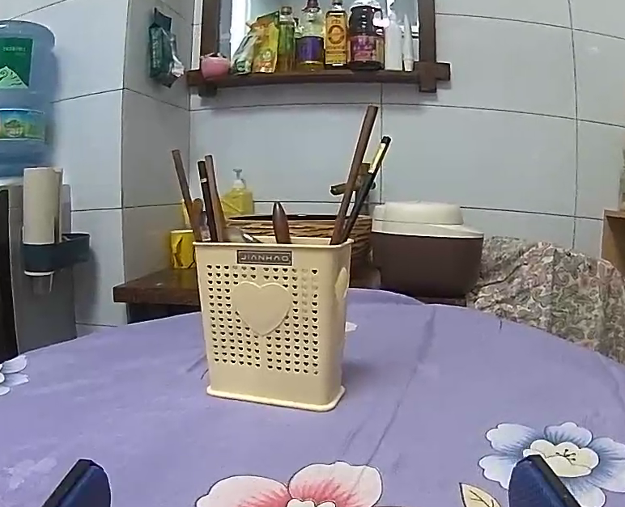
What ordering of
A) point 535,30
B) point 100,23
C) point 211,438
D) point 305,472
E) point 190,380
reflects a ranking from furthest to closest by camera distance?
point 535,30 → point 100,23 → point 190,380 → point 211,438 → point 305,472

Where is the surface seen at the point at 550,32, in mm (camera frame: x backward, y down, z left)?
(-1288, -693, -713)

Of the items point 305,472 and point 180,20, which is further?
point 180,20

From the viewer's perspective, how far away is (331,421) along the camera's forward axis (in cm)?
42.3

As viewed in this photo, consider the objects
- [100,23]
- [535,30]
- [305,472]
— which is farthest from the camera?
[535,30]

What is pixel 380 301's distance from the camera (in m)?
0.85

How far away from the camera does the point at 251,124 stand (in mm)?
1473

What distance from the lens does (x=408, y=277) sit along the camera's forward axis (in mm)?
971

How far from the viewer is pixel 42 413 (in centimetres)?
41.3

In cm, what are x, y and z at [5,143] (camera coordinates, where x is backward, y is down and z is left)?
(-96.2, -27.2, 69.1)

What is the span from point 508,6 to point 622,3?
404 mm

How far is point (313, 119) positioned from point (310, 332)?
43.53 inches

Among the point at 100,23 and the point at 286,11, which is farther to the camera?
the point at 286,11

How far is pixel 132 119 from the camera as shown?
1.17 meters

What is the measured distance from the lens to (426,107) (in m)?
1.39

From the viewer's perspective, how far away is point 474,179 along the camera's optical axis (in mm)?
1385

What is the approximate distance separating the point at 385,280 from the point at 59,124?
0.91m

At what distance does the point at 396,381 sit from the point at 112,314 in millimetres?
892

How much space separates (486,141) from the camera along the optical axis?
4.483 feet

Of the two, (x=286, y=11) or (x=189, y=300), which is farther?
(x=286, y=11)

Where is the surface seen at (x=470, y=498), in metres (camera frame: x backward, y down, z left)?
(-0.298, 0.164, -0.109)

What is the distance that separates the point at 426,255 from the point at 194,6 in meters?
1.14

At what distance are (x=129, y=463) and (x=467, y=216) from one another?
1.24 metres
